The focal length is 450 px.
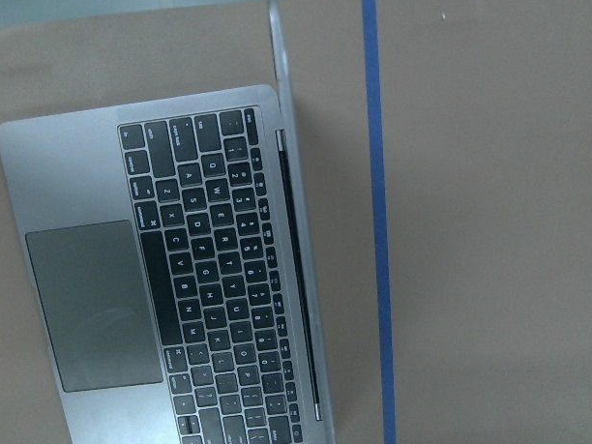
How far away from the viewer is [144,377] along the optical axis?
1.164 feet

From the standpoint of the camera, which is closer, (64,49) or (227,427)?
(64,49)

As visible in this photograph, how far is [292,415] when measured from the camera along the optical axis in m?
0.360

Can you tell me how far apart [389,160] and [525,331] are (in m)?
0.179

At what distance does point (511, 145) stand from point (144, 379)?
1.100 feet

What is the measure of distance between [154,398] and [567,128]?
37.8 cm

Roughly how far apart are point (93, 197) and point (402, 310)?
0.833 feet

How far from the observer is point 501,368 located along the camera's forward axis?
37.1cm

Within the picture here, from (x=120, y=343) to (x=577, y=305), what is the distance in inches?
14.24

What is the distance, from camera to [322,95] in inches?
13.12

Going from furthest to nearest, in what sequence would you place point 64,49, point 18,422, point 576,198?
point 18,422, point 576,198, point 64,49

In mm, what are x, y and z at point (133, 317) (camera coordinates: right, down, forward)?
(-125, 74, 344)

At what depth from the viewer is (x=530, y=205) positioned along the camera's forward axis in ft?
1.131

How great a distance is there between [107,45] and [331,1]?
16.3 centimetres

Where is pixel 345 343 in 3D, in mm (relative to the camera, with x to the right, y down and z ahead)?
(41, 101, 371)

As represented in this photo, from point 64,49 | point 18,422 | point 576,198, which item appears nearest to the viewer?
point 64,49

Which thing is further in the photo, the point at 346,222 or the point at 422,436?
the point at 422,436

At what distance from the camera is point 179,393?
355 mm

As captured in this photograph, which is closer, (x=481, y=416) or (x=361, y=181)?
(x=361, y=181)

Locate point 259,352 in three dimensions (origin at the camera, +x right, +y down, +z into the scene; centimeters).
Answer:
(-2.8, 10.2, 35.2)

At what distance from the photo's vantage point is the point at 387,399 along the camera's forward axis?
38.0 cm

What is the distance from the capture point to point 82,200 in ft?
1.072

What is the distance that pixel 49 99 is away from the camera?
0.323 metres
